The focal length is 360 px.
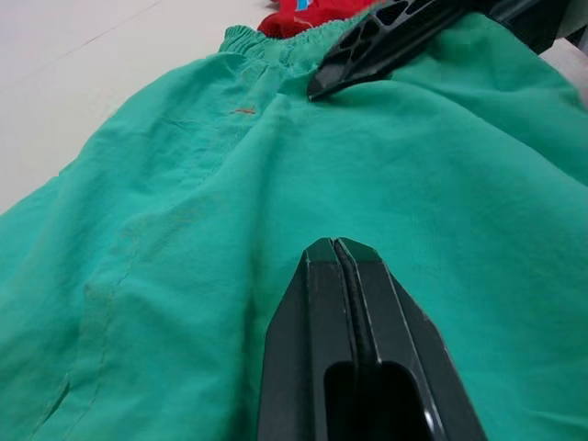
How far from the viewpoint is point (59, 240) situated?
0.317 feet

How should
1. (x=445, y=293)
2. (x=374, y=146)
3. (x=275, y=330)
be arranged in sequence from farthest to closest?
1. (x=374, y=146)
2. (x=445, y=293)
3. (x=275, y=330)

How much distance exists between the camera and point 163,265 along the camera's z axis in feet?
0.28

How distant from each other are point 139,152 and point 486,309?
0.12m

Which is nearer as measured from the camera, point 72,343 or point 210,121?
point 72,343

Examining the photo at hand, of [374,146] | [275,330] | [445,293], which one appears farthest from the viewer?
[374,146]

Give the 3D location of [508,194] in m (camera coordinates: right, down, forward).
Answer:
(0.055, -0.006, 0.091)

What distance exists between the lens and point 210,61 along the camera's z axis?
0.17 meters

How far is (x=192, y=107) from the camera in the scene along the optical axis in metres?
0.15

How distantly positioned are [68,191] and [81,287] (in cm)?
3.8

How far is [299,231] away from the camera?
0.343ft

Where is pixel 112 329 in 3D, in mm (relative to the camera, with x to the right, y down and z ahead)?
(-39, 24, 77)

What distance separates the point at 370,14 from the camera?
0.15m

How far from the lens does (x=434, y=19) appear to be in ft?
0.47

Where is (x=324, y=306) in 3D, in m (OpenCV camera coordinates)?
(0.006, 0.015, 0.064)

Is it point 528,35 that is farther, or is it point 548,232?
point 528,35

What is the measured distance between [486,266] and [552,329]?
19 mm

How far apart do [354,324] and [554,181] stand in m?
0.07

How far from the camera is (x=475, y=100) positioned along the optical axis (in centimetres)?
12.2

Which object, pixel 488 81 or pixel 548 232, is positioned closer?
pixel 548 232

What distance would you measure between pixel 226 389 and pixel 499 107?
0.12 metres

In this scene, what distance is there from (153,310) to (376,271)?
48mm

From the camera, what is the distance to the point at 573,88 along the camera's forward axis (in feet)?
0.37
